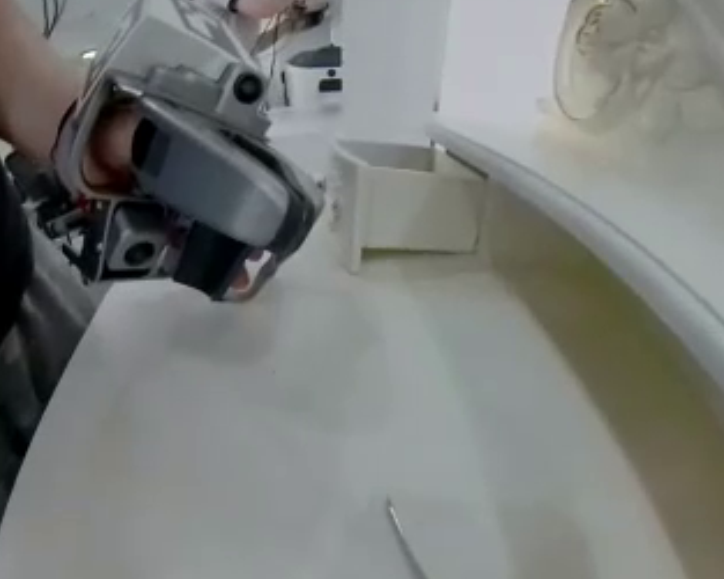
(1) The point at 399,179 closer than 150 millimetres to the lens? Write 1 for yes and 0 for no.
Solution: 0
(2) The point at 137,357 closer than 390 millimetres to the lens? Write 1 for yes and 0 for no.
Solution: 1
(3) The point at 614,309 closer than 100 millimetres to the lens? Write 1 for yes and 0 for no.
Solution: 0
(4) The point at 551,137 closer than 400 millimetres to the lens? Write 1 for yes and 0 for no.
Solution: 1
(5) The point at 706,188 closer than 300 millimetres to the lens? Write 1 for yes and 0 for no.
Solution: 1
